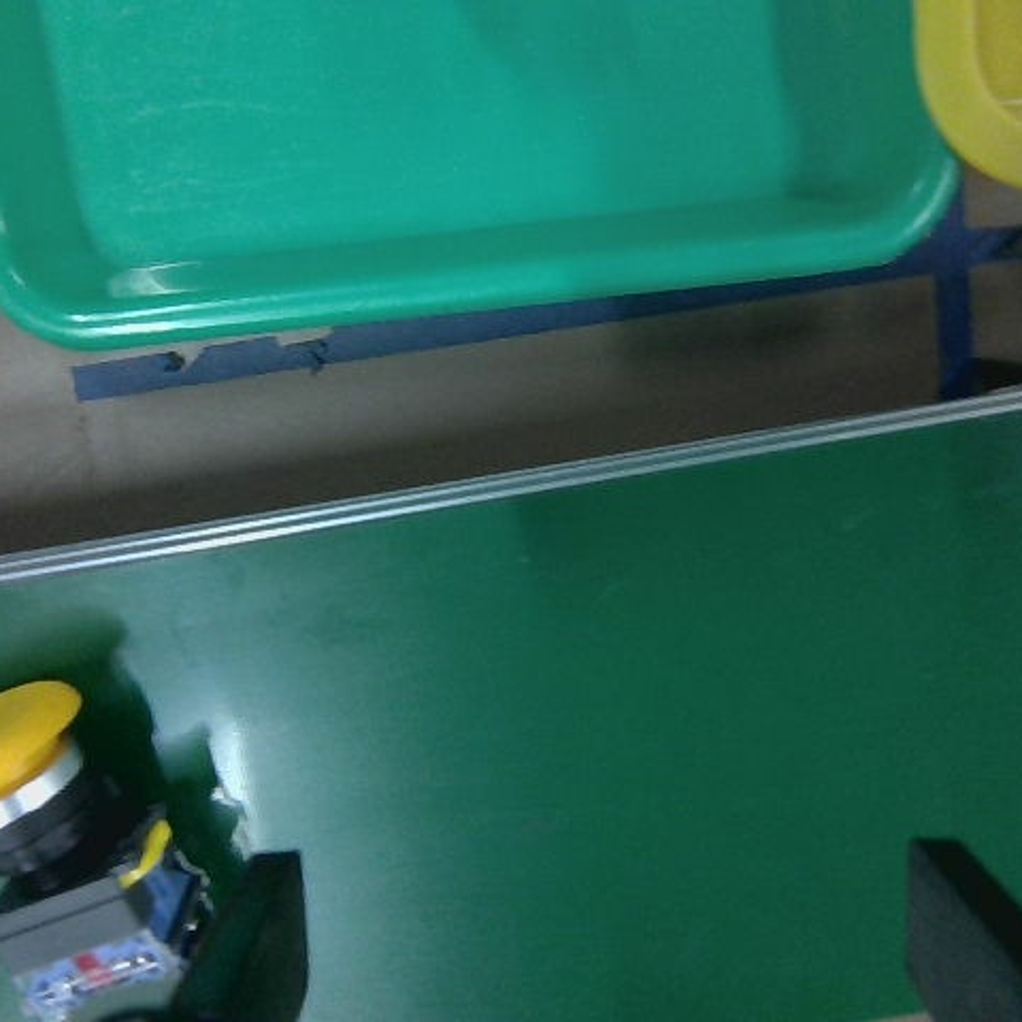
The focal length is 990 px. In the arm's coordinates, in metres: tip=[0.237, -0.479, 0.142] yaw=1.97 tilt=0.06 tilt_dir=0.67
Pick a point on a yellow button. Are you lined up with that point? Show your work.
Yellow button: at (3, 739)
Spot straight below the gripper: (572, 709)
Offset right in the picture ≈ -0.121 m
Offset up in the picture ≈ 0.004 m
Picture right, in the arm's axes = (cos(yaw), sin(yaw)) = (cos(1.97), sin(1.97)) = (-0.389, 0.921)
Picture up, in the arm's axes = (-sin(yaw), cos(yaw)) = (-0.921, -0.389)
Move = offset right × picture right + offset up × picture up = -0.121 × (-0.389, 0.921) + 0.004 × (-0.921, -0.389) = (0.043, -0.113) m
New position = tip + move = (0.237, -0.479) + (0.043, -0.113) = (0.280, -0.592) m
Distance to move = √(0.043² + (-0.113)²) = 0.121 m
Lined up (within 0.02 m)? 0.121 ≥ 0.02, so no
